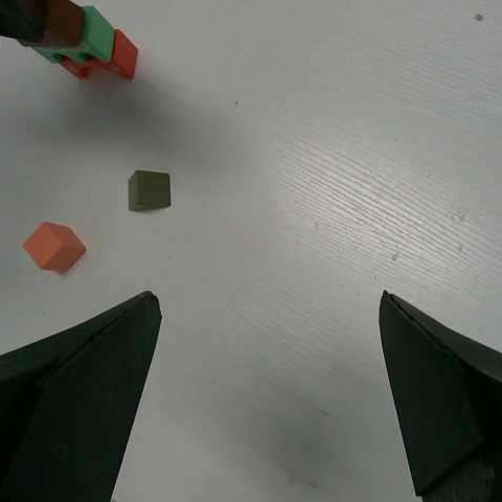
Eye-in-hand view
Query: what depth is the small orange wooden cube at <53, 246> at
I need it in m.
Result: 0.336
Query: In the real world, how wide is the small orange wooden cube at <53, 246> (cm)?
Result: 4.1
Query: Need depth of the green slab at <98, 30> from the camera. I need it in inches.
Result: 12.8
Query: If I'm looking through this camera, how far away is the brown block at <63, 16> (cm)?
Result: 30.0
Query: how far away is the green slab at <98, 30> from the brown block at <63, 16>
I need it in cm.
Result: 2.8
